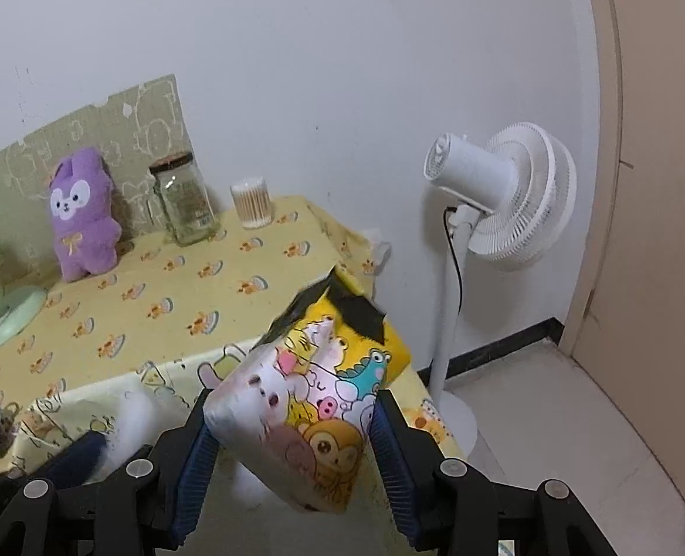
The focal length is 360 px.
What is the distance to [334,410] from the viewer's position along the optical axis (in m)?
0.105

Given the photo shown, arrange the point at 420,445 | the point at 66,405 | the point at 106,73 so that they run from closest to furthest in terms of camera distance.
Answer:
the point at 420,445
the point at 66,405
the point at 106,73

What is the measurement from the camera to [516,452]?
34.82 inches

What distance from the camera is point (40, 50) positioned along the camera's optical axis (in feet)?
1.212

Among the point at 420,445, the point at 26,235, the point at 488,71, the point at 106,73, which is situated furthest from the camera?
the point at 488,71

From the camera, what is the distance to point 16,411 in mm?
254

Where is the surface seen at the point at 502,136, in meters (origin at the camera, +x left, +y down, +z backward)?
(-0.320, -0.279, -0.623)

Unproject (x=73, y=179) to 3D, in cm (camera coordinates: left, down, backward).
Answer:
(44.1, -17.8, -46.6)

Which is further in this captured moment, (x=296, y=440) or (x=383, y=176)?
(x=383, y=176)

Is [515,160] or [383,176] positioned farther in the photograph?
[383,176]

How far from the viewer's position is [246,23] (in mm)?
494

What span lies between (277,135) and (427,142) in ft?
1.014

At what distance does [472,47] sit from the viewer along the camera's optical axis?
624mm

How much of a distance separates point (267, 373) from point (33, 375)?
40.9 centimetres

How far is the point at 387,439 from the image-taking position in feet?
0.304

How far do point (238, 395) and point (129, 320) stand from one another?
0.366 meters

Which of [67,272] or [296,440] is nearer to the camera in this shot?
[296,440]

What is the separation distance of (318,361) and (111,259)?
545 millimetres

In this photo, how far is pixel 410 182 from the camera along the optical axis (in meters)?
0.741

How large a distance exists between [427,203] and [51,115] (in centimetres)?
78.0

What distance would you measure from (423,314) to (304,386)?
2.832 ft

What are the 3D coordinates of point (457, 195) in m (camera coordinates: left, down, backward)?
(-0.203, -0.144, -0.602)

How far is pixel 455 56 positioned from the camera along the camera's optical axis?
626mm
